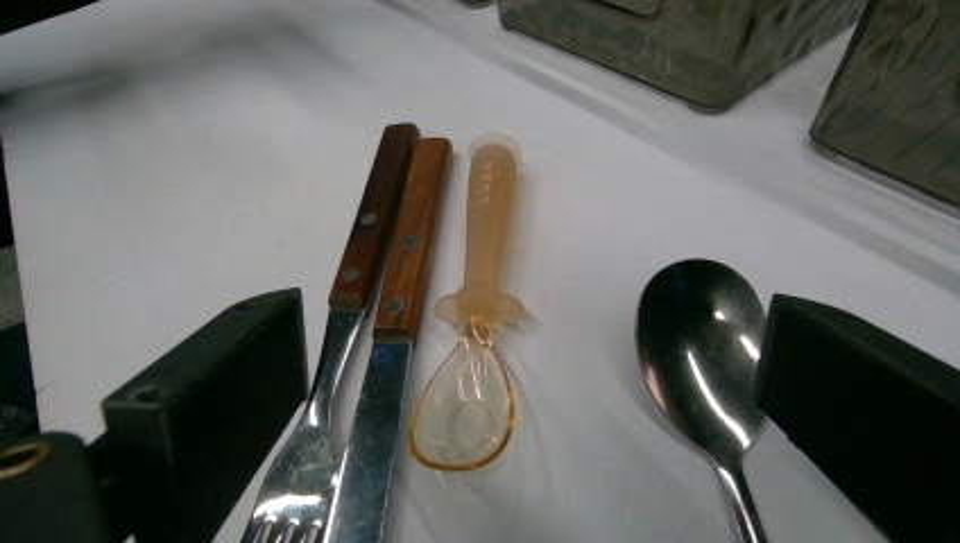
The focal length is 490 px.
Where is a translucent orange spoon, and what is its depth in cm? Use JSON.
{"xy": [465, 412], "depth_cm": 13.3}
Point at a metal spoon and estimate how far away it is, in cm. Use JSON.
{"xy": [700, 317], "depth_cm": 12.7}
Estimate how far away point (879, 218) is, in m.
0.158
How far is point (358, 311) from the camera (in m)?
0.160
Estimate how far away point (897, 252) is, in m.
0.148
